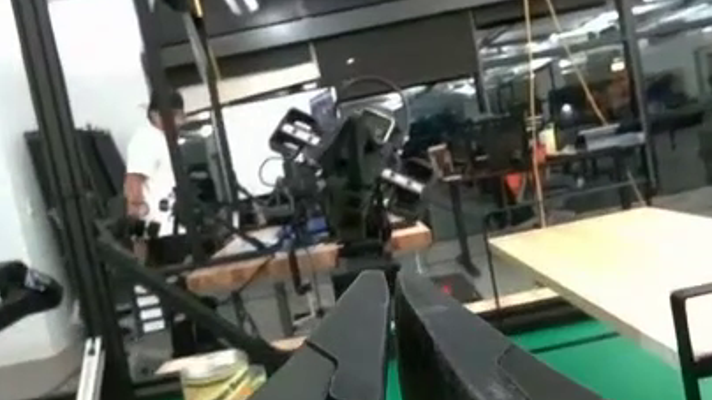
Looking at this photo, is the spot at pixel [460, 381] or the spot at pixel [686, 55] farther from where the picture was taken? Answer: Between the spot at pixel [460, 381] and the spot at pixel [686, 55], the greater distance from the camera belongs to the spot at pixel [686, 55].
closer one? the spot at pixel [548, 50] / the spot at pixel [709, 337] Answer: Out of the spot at pixel [548, 50] and the spot at pixel [709, 337], closest to the camera is the spot at pixel [709, 337].
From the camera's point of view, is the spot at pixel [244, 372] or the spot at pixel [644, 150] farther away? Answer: Between the spot at pixel [644, 150] and the spot at pixel [244, 372], the object deeper in the scene is the spot at pixel [644, 150].
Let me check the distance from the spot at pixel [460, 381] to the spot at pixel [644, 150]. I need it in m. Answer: From the spot at pixel [460, 381] to the spot at pixel [644, 150] it is 1.74 m.
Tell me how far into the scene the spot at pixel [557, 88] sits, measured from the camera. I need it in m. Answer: Relative to the camera, the spot at pixel [557, 88] sits at a depth of 1.63 m.
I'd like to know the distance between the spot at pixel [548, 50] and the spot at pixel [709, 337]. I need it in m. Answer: The segment joining the spot at pixel [548, 50] and the spot at pixel [709, 337] has a length of 1.45 m.
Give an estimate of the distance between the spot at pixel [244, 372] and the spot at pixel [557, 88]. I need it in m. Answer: Measured in 3D, the distance from the spot at pixel [244, 372] to the spot at pixel [557, 88] is 1.36 m.
